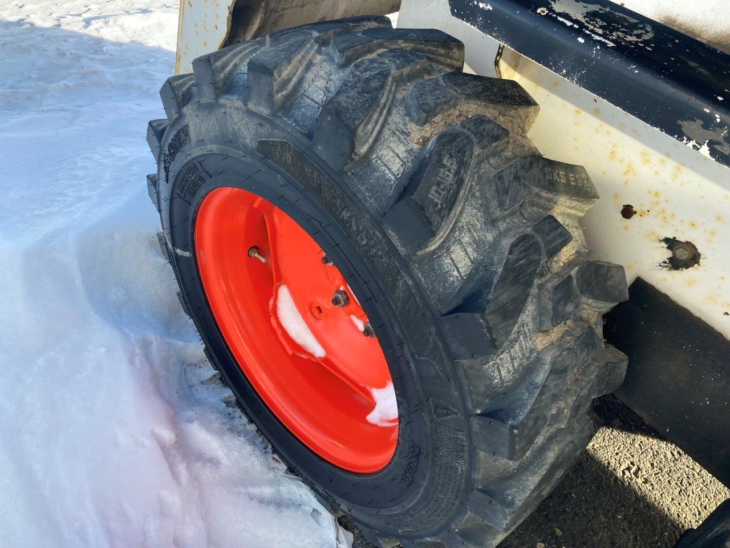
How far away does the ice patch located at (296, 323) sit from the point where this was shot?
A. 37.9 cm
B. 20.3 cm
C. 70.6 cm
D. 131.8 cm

D.

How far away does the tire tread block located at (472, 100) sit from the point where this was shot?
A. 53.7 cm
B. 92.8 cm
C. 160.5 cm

B.

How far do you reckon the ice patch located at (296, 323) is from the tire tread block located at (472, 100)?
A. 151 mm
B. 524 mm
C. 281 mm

B.

